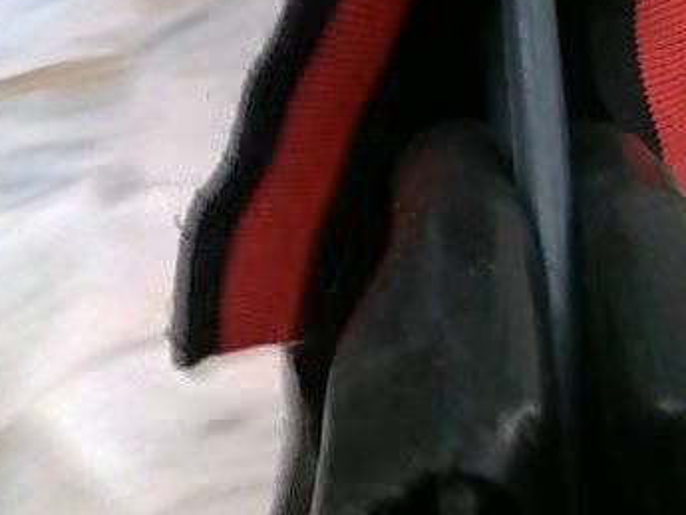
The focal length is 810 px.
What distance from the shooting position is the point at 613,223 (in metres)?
0.065

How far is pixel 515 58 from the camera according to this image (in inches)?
3.23

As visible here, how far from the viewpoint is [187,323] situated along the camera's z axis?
0.316 ft

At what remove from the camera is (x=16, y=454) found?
94.7 cm

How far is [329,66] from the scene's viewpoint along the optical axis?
0.085 meters

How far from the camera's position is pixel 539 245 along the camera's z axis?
2.70 inches

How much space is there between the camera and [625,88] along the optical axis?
98 millimetres

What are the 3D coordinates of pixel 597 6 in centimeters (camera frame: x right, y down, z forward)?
(3.1, -3.1, 9.5)

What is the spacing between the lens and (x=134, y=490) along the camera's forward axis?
90.3 centimetres

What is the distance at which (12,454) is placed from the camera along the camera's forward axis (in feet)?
3.108
